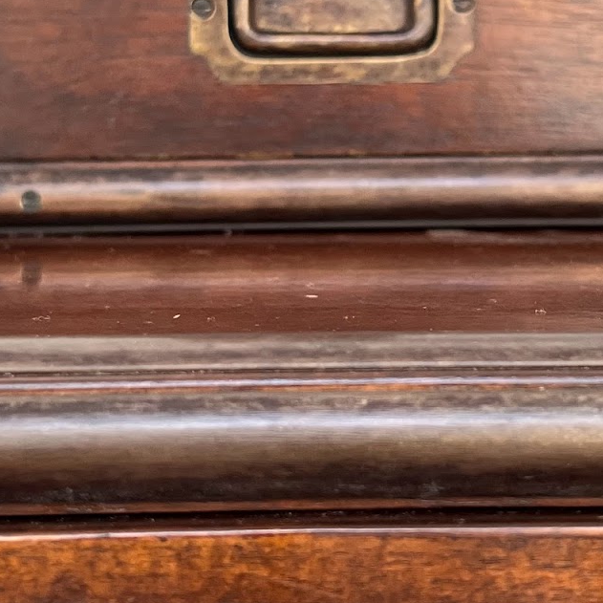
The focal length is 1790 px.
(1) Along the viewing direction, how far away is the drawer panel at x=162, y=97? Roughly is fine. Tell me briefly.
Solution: Roughly 577 millimetres from the viewpoint.
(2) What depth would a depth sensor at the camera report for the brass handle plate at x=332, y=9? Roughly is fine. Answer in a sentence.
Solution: The camera is 581 millimetres from the brass handle plate at x=332, y=9.
